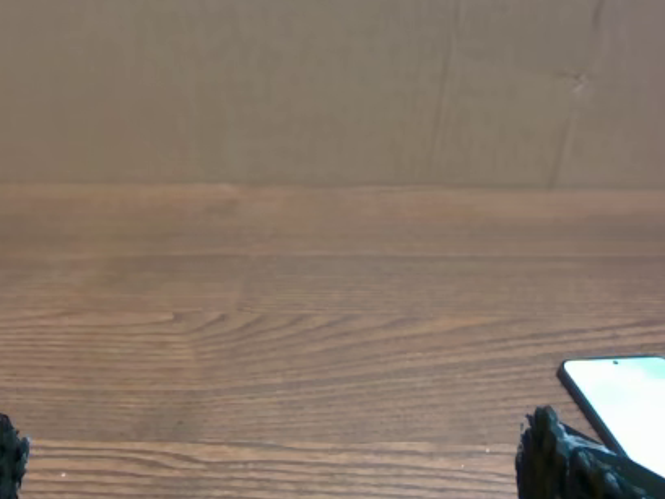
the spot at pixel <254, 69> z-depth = 22.0 inches
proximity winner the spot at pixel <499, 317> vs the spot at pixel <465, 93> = The spot at pixel <499, 317>
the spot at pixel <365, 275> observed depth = 17.9 inches
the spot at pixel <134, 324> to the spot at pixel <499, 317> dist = 10.9 inches
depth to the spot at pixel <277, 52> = 21.7 inches
